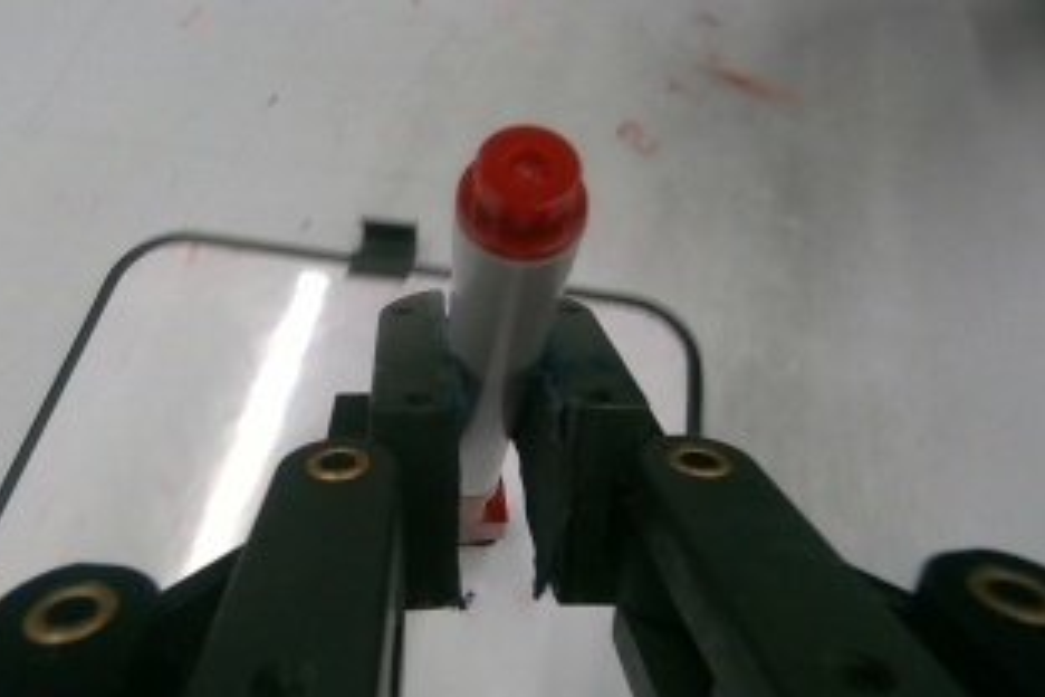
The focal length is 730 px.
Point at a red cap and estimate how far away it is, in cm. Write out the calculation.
Position in the image: (517, 189)
Opposite edges: (520, 129), (520, 259)
Apparent span = 259 − 129 = 130 px
True span ≈ 1.3 cm
Depth = focal length × true span / apparent span = 730 × 1.3 / 130 = 7.3 cm
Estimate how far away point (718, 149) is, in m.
0.23
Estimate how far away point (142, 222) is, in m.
0.21
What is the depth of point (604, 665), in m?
0.15
